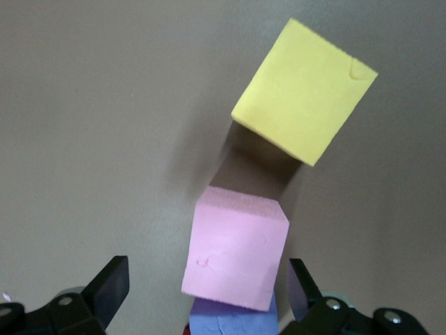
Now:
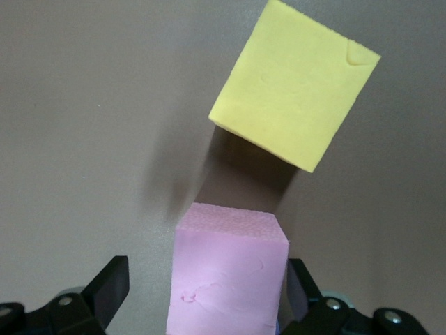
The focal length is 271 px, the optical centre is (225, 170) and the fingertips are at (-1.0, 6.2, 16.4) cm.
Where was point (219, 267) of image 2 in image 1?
[229, 239]
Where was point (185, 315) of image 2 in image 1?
[198, 276]
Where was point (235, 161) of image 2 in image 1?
[248, 153]
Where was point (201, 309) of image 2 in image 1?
[211, 272]
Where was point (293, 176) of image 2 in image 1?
[297, 170]
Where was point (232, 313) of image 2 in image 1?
[237, 277]
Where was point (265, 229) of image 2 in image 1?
[270, 211]
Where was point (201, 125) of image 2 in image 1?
[220, 119]
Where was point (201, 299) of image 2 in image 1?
[213, 264]
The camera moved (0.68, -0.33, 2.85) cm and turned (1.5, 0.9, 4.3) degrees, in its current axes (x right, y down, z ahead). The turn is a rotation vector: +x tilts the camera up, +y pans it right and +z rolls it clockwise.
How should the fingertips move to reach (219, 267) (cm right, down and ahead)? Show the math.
Match in image 1: (229, 239)
Lens distortion: small
Without the rotation = (229, 239) rotated by (-1.5, -0.9, -4.3) degrees = (230, 246)
Disparity in y = 246 - 267 = -21 px
Pixels from centre = 246 - 170 = 76 px
Depth = (focal length * move down - pixels from centre * move ahead) / disparity = (271 * (-0.33) - 76 * 2.85) / (-21) = (-89.43 - 216.6) / (-21) = -306.03 / (-21) = 14.6 cm
Right of the camera = (x - centre x) * depth / focal length = (219 - 225) * 14.6 / 271 = -0.3 cm
Down from the camera = (y - centre y) * depth / focal length = (267 - 170) * 14.6 / 271 = 5.2 cm
From the fingertips = (right, down, depth) - fingertips = (-0.3, 5.2, 14.6) - (-1.0, 6.2, 16.4) = (0.7, -1.0, -1.8) cm
Between the fingers? maybe
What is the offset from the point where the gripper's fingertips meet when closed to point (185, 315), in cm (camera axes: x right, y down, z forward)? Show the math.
Match in image 1: (198, 276)
Lens distortion: small
Without the rotation = (198, 276) rotated by (-1.5, -0.9, -4.3) degrees = (202, 286)
Disparity in y = 286 - 315 = -29 px
Pixels from centre = 286 - 170 = 116 px
Depth = (focal length * move down - pixels from centre * move ahead) / disparity = (271 * (-0.33) - 116 * 2.85) / (-29) = (-89.43 - 330.6) / (-29) = -420.03 / (-29) = 14.5 cm
Right of the camera = (x - centre x) * depth / focal length = (185 - 225) * 14.5 / 271 = -2.1 cm
Down from the camera = (y - centre y) * depth / focal length = (315 - 170) * 14.5 / 271 = 7.8 cm
From the fingertips = (right, down, depth) - fingertips = (-2.1, 7.8, 14.5) - (-1.0, 6.2, 16.4) = (-1.1, 1.6, -1.9) cm
Between the fingers? maybe
